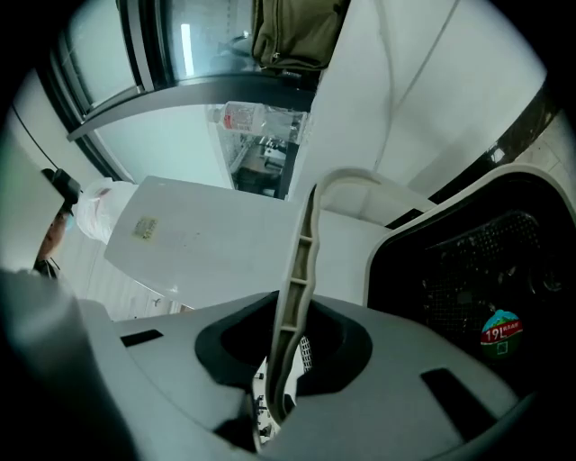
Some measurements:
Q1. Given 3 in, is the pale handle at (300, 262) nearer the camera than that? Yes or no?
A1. No.

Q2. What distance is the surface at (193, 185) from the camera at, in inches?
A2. 12 in.

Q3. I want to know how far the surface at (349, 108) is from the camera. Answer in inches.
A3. 6 in.

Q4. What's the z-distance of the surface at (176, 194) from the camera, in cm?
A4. 28 cm.

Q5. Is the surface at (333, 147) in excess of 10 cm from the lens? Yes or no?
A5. Yes.

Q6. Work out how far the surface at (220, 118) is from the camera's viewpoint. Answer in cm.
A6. 20 cm.

